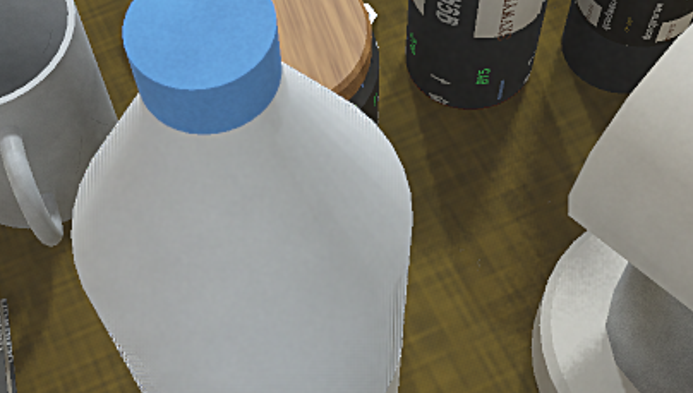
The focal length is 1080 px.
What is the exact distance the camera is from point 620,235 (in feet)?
1.185

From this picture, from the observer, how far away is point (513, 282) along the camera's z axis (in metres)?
0.520

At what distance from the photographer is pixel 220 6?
210 mm

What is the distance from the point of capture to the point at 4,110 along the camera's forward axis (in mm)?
448
